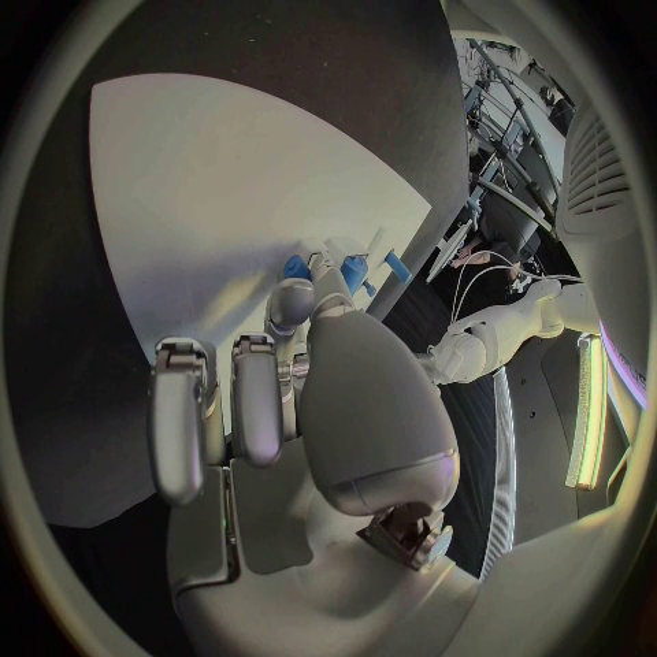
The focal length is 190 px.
What's the z-distance of the spot at pixel 438,285 from the camera? Answer in centimeters. Answer: 220.2 centimeters or so.
Compute the norm of the vector from the spot at pixel 259,211 to the spot at pixel 438,285. Answer in centimeters. Answer: approx 269.4 centimeters
Let me know the depth of the spot at pixel 430,316. Answer in centimeters. Answer: It's about 198.8 centimeters away.
Give the depth of the spot at pixel 437,190 relative to the camera. Answer in centimeters. Answer: Close to 23.8 centimeters.
distance camera the spot at pixel 230,247
Answer in centimeters. Answer: About 8.6 centimeters.
Has the spot at pixel 259,211 got more than 13 centimeters of space between it and the camera? Answer yes or no. Answer: no
